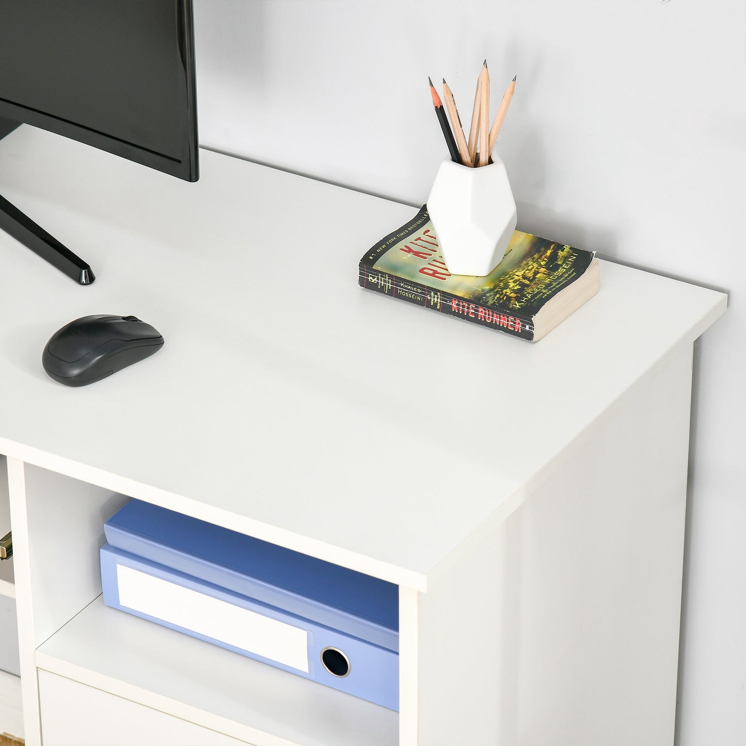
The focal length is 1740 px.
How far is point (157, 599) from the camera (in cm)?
142.8
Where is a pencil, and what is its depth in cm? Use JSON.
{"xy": [484, 115], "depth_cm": 145.5}
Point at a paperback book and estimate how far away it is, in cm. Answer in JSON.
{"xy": [494, 295], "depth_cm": 144.6}
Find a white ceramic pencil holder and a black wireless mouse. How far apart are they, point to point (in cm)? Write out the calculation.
White ceramic pencil holder: at (472, 215), depth ≈ 145.0 cm
Black wireless mouse: at (98, 348), depth ≈ 136.1 cm
Offset in the image plane ≈ 31.8 cm
Depth offset = 145.0 - 136.1 = 8.9 cm
Straight-line distance = √(offset in the image plane² + depth offset²) = √(31.8² + 8.9²) = 33.0 cm
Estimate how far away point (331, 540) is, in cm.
121.4
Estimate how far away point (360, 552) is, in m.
1.203
